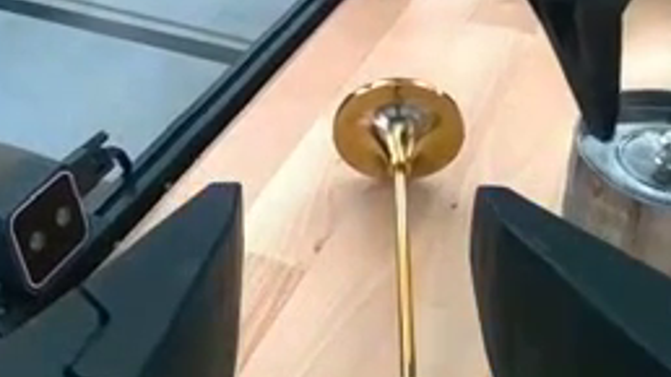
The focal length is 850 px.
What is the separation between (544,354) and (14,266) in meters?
0.326

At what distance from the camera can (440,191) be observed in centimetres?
45.1

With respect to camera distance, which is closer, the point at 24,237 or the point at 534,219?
the point at 534,219

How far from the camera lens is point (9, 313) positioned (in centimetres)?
38.1

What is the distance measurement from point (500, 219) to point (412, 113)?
0.327m

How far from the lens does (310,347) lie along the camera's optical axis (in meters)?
0.375

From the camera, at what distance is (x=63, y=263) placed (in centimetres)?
39.3

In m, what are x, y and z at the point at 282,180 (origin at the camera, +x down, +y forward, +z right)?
(-0.005, 0.460, -0.029)

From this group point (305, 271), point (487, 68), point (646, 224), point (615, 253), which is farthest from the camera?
point (487, 68)

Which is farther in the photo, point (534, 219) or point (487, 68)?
point (487, 68)

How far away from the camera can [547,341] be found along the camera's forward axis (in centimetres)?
8.6

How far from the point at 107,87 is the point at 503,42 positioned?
151.9 centimetres

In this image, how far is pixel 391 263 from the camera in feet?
1.352

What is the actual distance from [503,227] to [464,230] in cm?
33.6

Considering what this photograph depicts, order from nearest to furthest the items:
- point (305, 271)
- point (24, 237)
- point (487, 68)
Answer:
point (24, 237) → point (305, 271) → point (487, 68)

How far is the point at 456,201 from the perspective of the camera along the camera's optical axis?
44.6cm

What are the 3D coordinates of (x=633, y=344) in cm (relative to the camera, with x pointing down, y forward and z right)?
(1.2, 7.1, 2.4)

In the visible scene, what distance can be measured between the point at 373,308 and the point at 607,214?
0.116 metres

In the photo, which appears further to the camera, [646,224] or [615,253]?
[646,224]

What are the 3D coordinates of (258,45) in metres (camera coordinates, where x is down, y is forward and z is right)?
(-0.097, 0.564, -0.052)

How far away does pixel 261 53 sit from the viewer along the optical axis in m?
0.556

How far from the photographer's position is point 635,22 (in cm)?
58.0

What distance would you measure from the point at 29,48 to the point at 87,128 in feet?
1.386
